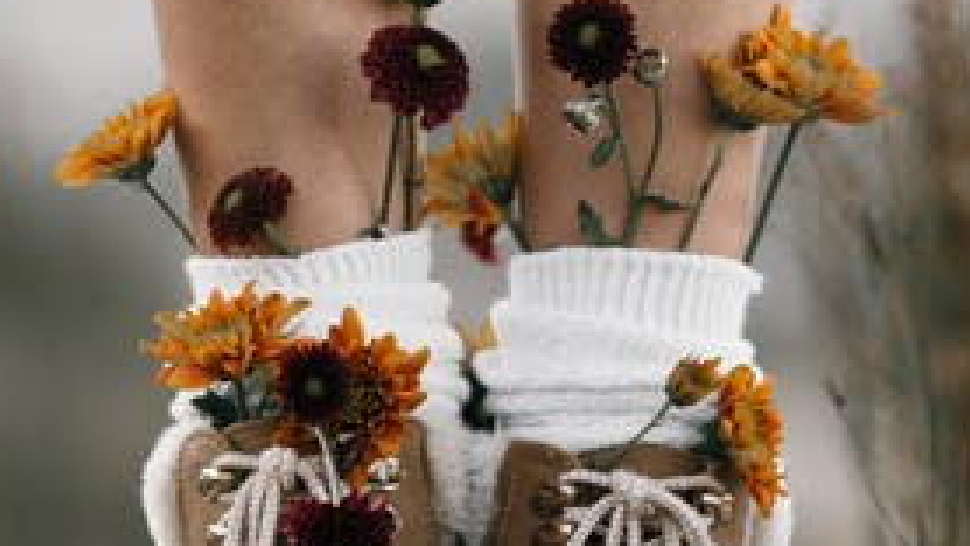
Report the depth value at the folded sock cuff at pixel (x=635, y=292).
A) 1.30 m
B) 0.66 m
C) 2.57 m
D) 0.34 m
A
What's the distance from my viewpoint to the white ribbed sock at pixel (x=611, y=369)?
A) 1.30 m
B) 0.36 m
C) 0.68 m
A
